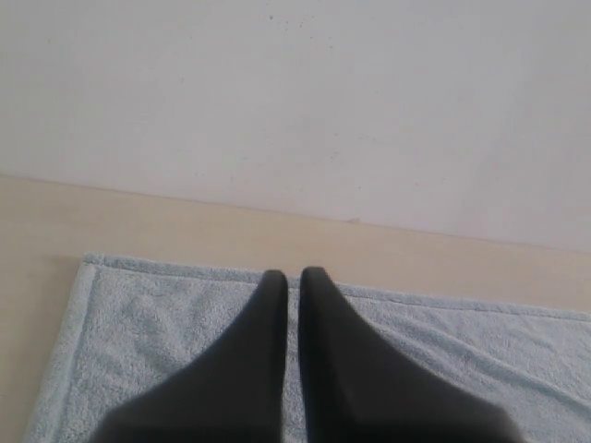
### Work out how far pixel column 229, row 299 is from the camera's viewpoint. [mm]
498

### Measure how far pixel column 77, row 277 and pixel column 229, row 299 are from each other. [mm]
156

### how far away is pixel column 506, row 362 from the camera in this shot
[mm]
532

